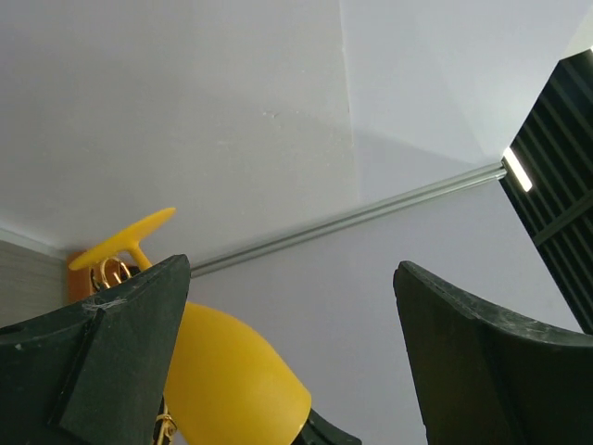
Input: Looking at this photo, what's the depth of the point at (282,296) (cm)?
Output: Maybe 89.6 centimeters.
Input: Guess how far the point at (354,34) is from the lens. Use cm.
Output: Its depth is about 43.6 centimeters.
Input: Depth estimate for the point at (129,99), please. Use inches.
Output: Around 16.8 inches.
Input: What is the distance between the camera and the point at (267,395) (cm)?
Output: 22.3 centimeters.
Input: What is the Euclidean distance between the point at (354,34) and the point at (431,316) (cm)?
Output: Around 41.6 centimeters.
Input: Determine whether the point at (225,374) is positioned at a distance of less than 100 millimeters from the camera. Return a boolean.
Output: false
